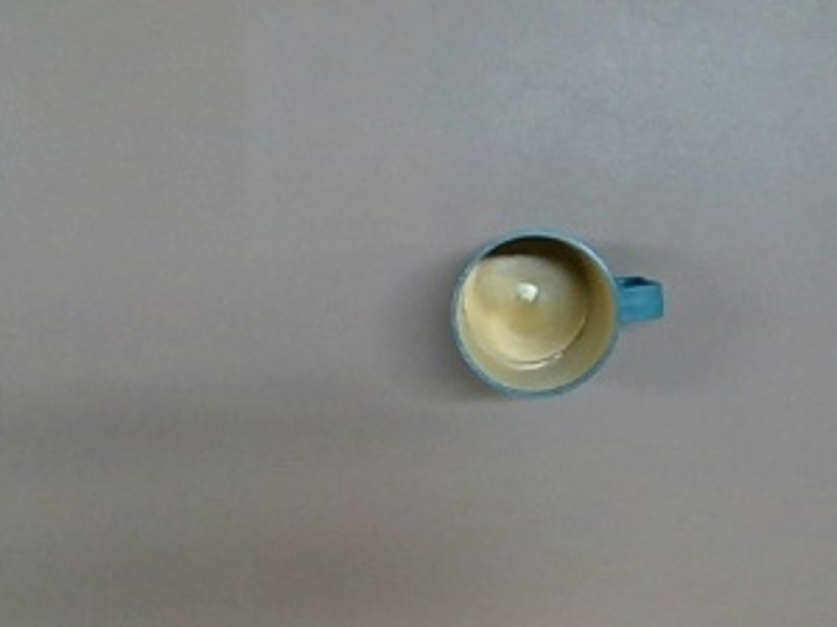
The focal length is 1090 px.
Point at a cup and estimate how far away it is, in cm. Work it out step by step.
Pixel: (544, 309)
Edges: (472, 369), (598, 258)
Apparent size = sqrt((598 - 472)**2 + (369 - 258)**2) = 168 px
Physical size ~ 9.1 cm
Distance = focal length * physical size / apparent size = 1090 * 9.1 / 168 = 59.0 cm
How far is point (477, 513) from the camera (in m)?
0.643
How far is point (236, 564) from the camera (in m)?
0.650
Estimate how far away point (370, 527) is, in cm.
64.5
